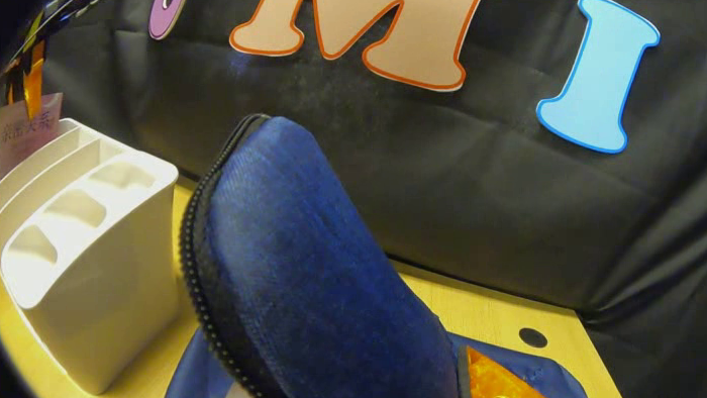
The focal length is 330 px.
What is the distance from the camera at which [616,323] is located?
0.48 m

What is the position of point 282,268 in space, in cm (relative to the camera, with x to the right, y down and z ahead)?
(-2.0, 2.0, 8.3)

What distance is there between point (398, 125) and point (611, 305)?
59.8cm

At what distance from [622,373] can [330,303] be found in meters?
0.93

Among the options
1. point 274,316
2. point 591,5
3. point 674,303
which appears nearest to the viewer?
point 274,316

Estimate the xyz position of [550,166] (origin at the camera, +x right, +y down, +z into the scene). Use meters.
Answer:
(0.296, -0.061, 0.422)

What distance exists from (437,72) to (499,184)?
0.21 metres

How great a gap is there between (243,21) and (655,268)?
3.045 feet

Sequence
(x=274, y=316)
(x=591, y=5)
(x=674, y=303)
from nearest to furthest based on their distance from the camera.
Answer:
1. (x=274, y=316)
2. (x=591, y=5)
3. (x=674, y=303)

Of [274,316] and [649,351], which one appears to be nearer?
[274,316]

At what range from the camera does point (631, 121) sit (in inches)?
14.26

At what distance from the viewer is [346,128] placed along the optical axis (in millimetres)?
482

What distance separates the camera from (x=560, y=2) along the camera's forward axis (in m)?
0.33

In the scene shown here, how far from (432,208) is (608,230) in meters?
0.32

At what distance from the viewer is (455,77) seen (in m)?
0.41

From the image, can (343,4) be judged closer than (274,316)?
No

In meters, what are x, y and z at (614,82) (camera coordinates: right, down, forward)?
(0.386, -0.222, 0.351)

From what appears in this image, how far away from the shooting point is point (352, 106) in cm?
46.4

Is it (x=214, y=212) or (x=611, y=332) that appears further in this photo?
(x=611, y=332)

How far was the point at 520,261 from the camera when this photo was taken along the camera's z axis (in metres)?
0.51

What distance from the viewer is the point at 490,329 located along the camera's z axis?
0.47m

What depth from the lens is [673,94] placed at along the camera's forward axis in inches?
12.71

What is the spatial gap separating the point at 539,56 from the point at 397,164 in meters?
0.29
